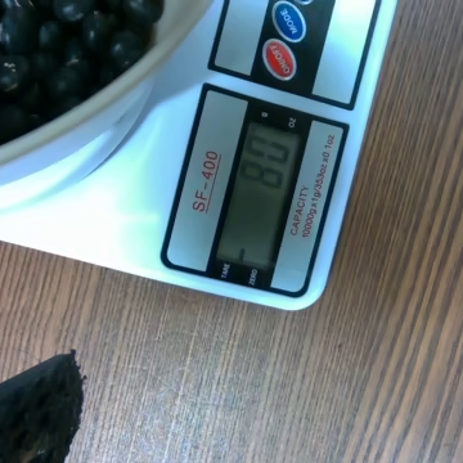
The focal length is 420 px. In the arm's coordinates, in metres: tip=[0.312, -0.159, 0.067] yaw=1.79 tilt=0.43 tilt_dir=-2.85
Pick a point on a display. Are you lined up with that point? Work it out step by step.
Display: at (248, 243)
Where the gripper would land: (288, 317)
Gap right in the image ≈ -0.015 m
Gap up in the image ≈ 0.028 m
Image right, in the arm's axes = (cos(yaw), sin(yaw)) = (cos(1.79), sin(1.79)) = (-0.217, 0.976)
Image up, in the arm's axes = (-sin(yaw), cos(yaw)) = (-0.976, -0.217)
Move = gap right × image right + gap up × image up = -0.015 × (-0.217, 0.976) + 0.028 × (-0.976, -0.217) = (-0.024, -0.021) m
New position = tip + move = (0.312, -0.159) + (-0.024, -0.021) = (0.288, -0.180) m
Distance to move = √((-0.024)² + (-0.021)²) = 0.032 m
Lined up (within 0.02 m)? 0.032 ≥ 0.02, so no
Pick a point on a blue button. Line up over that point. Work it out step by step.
Blue button: at (288, 18)
Where the gripper would land: (288, 317)
Gap right in the image ≈ -0.001 m
Gap up in the image ≈ 0.110 m
Image right, in the arm's axes = (cos(yaw), sin(yaw)) = (cos(1.79), sin(1.79)) = (-0.217, 0.976)
Image up, in the arm's axes = (-sin(yaw), cos(yaw)) = (-0.976, -0.217)
Move = gap right × image right + gap up × image up = -0.001 × (-0.217, 0.976) + 0.110 × (-0.976, -0.217) = (-0.107, -0.025) m
New position = tip + move = (0.312, -0.159) + (-0.107, -0.025) = (0.205, -0.184) m
Distance to move = √((-0.107)² + (-0.025)²) = 0.110 m
Already lined up (within 0.02 m)? 0.110 ≥ 0.02, so no
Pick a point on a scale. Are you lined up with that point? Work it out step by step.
Scale: at (205, 212)
Where the gripper would land: (288, 317)
Gap right in the image ≈ -0.031 m
Gap up in the image ≈ 0.040 m
Image right, in the arm's axes = (cos(yaw), sin(yaw)) = (cos(1.79), sin(1.79)) = (-0.217, 0.976)
Image up, in the arm's axes = (-sin(yaw), cos(yaw)) = (-0.976, -0.217)
Move = gap right × image right + gap up × image up = -0.031 × (-0.217, 0.976) + 0.040 × (-0.976, -0.217) = (-0.032, -0.039) m
New position = tip + move = (0.312, -0.159) + (-0.032, -0.039) = (0.280, -0.198) m
Distance to move = √((-0.032)² + (-0.039)²) = 0.050 m
Lined up (within 0.02 m)? 0.050 ≥ 0.02, so no
